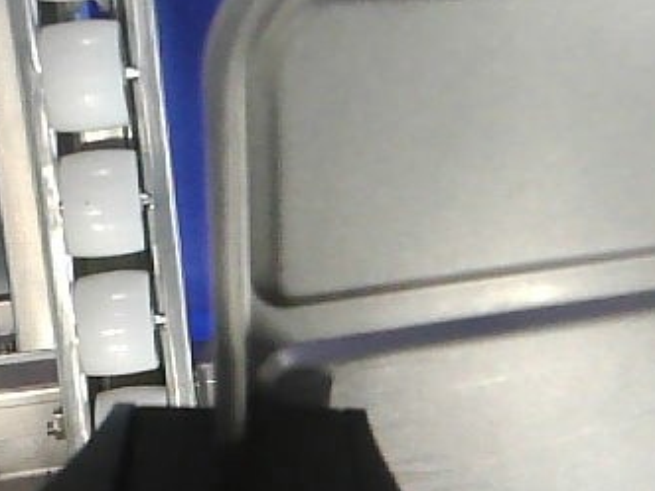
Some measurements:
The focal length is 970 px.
**Question:** How far away from the viewer does the surface at 318,93 sit in mm?
**Answer:** 113 mm.

**Question:** Which one's further back, the surface at 628,403 or the surface at 249,334?
**Answer:** The surface at 628,403.

**Question:** What's the distance to the surface at 223,36 from the camera position in mm?
**Answer:** 106 mm.

